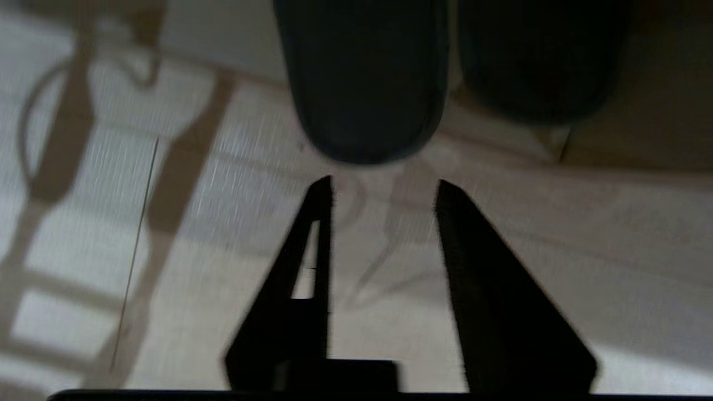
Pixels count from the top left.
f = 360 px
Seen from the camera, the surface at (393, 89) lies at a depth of 7 in.
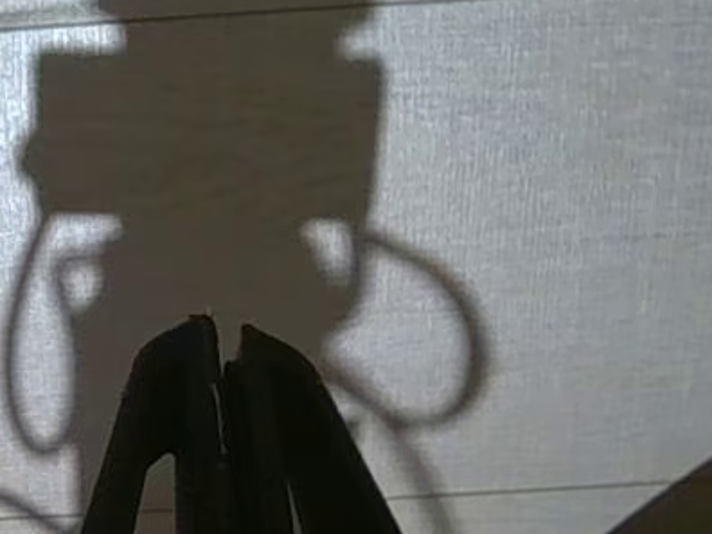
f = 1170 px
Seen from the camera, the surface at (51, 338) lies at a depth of 18 in.
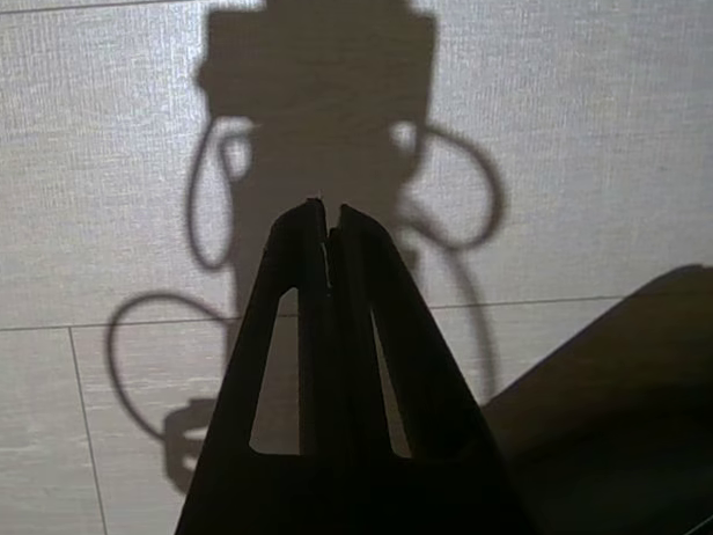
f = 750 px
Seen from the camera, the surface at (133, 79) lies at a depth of 17 in.
